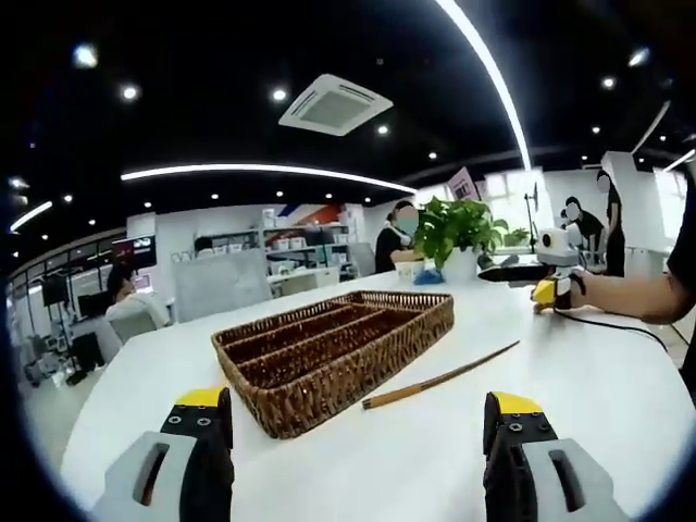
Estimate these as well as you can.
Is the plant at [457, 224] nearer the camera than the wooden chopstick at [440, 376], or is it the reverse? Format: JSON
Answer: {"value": "wooden chopstick"}
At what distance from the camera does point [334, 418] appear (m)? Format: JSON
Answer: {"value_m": 0.181}
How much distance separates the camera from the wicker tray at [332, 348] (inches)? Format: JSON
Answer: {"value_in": 11.5}
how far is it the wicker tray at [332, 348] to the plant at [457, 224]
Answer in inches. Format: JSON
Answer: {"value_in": 23.2}
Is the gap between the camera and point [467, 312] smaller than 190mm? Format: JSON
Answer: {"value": false}
